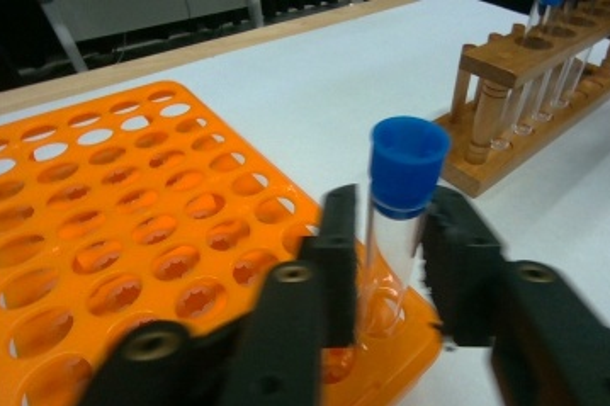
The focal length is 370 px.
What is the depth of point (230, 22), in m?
2.090
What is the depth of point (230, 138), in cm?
20.4
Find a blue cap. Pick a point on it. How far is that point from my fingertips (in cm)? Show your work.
Where the fingertips would meet: pixel (389, 210), depth ≈ 11.2 cm
Blue cap: pixel (410, 141), depth ≈ 7.8 cm
Ahead = object depth - fingertip depth = 7.8 - 11.2 = -3.4 cm
Right of the fingertips ≈ 0.1 cm
Down from the fingertips ≈ -1.5 cm
Straight-line distance = √(ahead² + right² + down²) = √((-3.4)² + 0.1² + (-1.5)²) = 3.7 cm
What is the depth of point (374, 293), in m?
0.100
